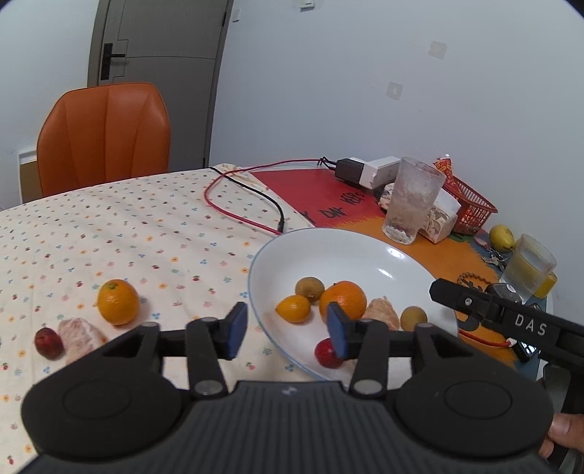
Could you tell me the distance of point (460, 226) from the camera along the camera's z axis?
0.50 meters

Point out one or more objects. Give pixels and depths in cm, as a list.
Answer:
- round orange mandarin (117,302): 18.6 cm
- shallow white ceramic plate (365,255): 31.6 cm
- flower-dotted tablecloth (110,226): 30.8 cm

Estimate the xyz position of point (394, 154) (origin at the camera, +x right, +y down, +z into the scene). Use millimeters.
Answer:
(335, -283, 789)

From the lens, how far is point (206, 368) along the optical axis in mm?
68

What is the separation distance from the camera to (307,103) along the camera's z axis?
1.03 meters

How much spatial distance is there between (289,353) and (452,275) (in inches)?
12.74

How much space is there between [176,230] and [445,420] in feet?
1.12

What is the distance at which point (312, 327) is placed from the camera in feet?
0.79

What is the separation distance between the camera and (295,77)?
1037 mm

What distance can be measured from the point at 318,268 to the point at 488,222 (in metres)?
0.58

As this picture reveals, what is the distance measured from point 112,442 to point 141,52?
1.89 metres

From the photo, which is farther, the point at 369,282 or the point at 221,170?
the point at 221,170

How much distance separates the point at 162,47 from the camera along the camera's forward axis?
124.1 centimetres

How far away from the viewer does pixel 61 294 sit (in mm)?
200

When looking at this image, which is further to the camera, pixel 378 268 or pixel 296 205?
pixel 296 205

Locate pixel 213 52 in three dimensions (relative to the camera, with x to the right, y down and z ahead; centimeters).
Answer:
(-51.1, -130.3, 146.0)

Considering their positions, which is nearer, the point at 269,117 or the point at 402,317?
the point at 402,317

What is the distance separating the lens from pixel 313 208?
462mm
